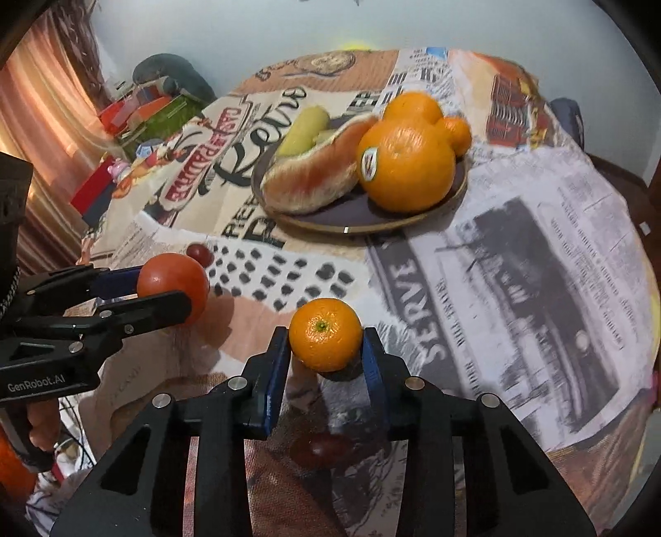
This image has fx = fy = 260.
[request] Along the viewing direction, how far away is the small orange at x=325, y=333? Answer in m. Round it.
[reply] 0.10 m
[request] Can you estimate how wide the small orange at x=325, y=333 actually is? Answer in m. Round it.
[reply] 0.03 m
